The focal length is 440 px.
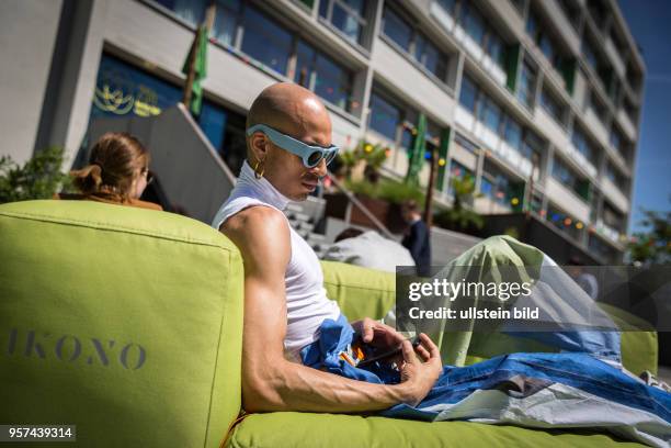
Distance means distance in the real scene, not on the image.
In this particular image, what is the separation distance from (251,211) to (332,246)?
2.35 m

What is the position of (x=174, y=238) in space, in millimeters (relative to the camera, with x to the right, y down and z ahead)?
(-406, 37, 1125)

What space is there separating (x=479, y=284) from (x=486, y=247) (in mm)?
225

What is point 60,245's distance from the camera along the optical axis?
1.04 meters

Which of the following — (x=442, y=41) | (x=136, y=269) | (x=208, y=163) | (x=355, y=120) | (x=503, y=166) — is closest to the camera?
(x=136, y=269)

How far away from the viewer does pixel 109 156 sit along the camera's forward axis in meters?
3.31

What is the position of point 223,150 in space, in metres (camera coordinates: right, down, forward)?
(-3.44, -2.23, 13.60)

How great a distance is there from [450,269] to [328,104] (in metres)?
13.7

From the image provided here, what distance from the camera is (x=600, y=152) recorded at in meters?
34.1

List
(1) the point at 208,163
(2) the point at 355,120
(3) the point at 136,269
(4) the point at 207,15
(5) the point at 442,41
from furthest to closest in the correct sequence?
(5) the point at 442,41
(2) the point at 355,120
(4) the point at 207,15
(1) the point at 208,163
(3) the point at 136,269

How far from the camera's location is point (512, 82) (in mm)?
23656

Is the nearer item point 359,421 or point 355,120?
point 359,421

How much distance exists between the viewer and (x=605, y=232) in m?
35.7

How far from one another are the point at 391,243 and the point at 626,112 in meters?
45.2

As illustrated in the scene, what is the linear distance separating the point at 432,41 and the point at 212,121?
454 inches

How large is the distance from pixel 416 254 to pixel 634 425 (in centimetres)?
532

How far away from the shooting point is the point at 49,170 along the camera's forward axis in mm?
6480

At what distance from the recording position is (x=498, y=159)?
75.7 ft

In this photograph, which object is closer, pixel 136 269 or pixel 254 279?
pixel 136 269

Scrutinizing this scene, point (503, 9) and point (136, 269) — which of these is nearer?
point (136, 269)

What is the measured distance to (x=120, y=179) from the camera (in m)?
3.32

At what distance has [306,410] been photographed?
1321 millimetres

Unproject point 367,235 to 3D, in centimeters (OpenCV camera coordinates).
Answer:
(27, 10, 372)
